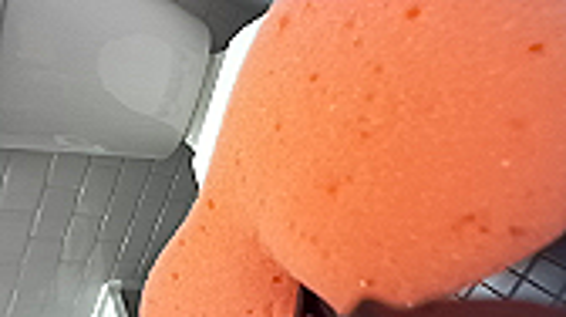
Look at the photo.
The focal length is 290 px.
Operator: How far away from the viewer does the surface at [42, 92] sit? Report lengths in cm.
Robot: 49.5 centimeters.
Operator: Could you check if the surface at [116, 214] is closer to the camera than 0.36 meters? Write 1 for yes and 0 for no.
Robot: 0
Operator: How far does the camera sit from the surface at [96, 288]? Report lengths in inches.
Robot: I'd say 36.9 inches.
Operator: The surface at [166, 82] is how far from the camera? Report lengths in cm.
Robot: About 61.4 centimeters.
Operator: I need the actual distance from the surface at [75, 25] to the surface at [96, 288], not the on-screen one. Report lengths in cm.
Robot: Around 81.4 centimeters, point to point.
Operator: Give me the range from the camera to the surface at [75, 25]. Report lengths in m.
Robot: It's roughly 0.490 meters from the lens.
